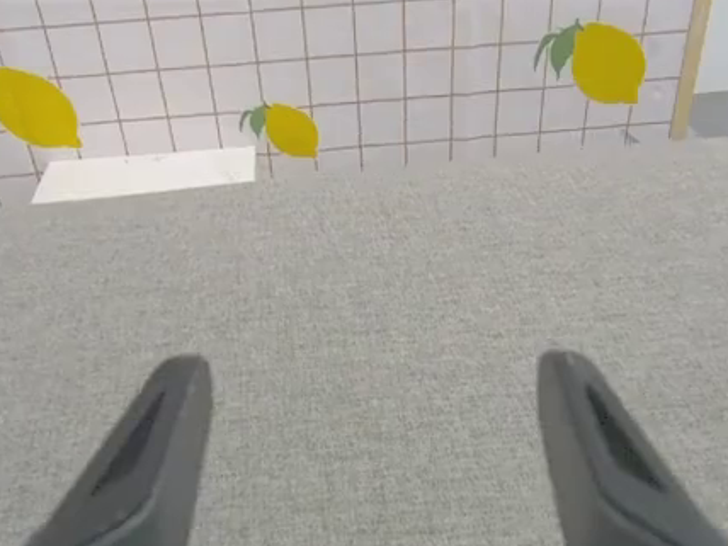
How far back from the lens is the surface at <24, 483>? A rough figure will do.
0.22 m, roughly.
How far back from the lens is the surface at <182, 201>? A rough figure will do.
0.37 m, roughly.
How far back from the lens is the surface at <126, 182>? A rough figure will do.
0.84 m, roughly.
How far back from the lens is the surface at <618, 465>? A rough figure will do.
0.09 m, roughly.
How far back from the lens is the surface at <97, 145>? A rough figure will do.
0.87 m, roughly.
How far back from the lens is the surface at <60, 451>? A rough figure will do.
0.23 m, roughly.
